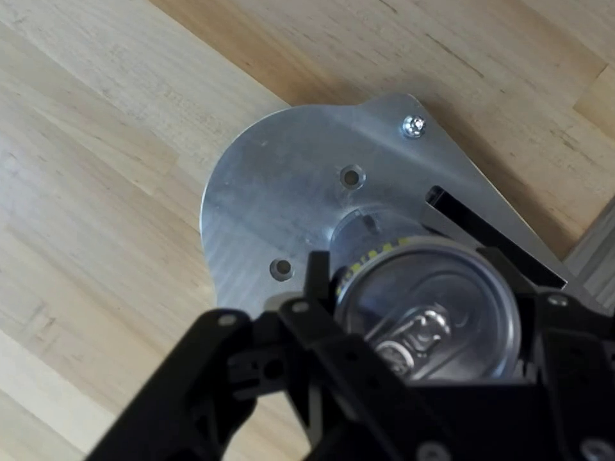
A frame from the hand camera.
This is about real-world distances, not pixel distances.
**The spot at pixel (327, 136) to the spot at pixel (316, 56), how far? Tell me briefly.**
Around 5.5 centimeters, point to point.

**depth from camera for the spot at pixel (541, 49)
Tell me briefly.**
Roughly 29.0 centimeters from the viewpoint.

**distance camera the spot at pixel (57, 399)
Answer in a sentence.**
It's roughly 32.0 centimeters from the lens.

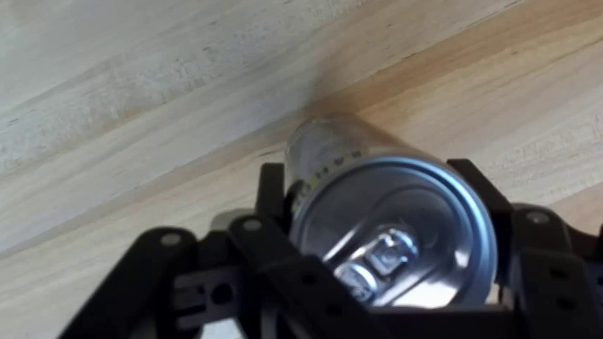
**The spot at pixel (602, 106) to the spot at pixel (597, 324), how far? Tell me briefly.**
Around 22.2 centimeters, point to point.

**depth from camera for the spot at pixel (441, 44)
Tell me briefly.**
Roughly 26.8 centimeters from the viewpoint.

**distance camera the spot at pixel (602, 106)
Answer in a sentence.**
It's roughly 27.5 centimeters from the lens.

